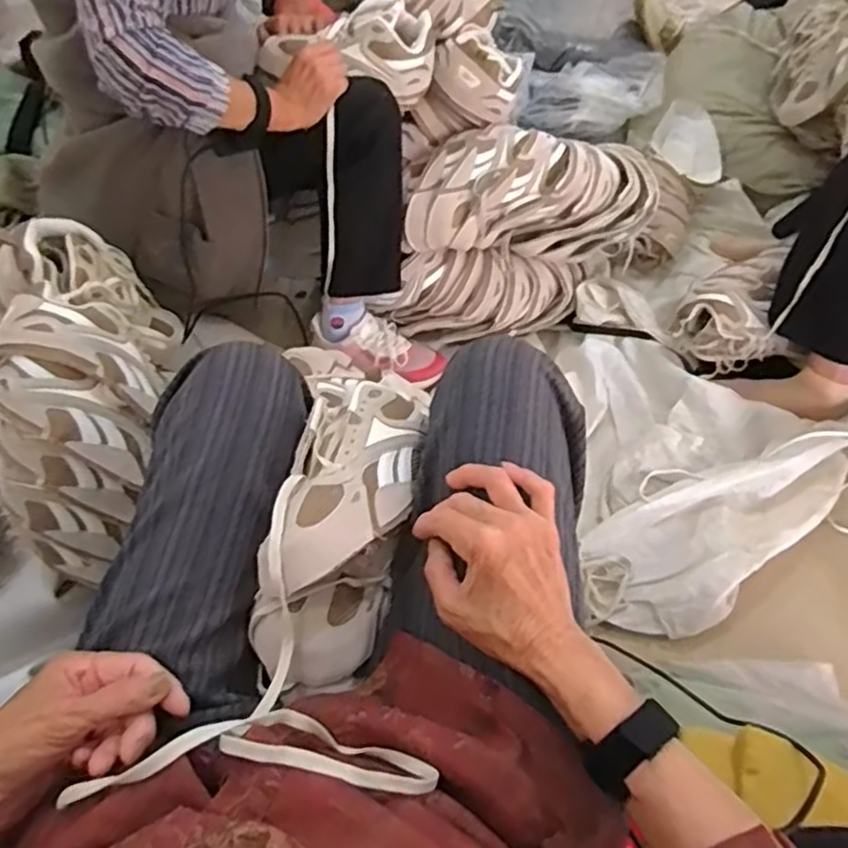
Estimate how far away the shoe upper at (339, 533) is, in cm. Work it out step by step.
Opposite edges: (368, 380), (299, 685)
Real span ≈ 23.9 cm
Apparent span = sqrt((368 - 299)^2 + (685 - 380)^2) = 313 px
Focal length ≈ 670 px
Depth = focal length * real span / apparent span = 670 * 23.9 / 313 = 51.2 cm
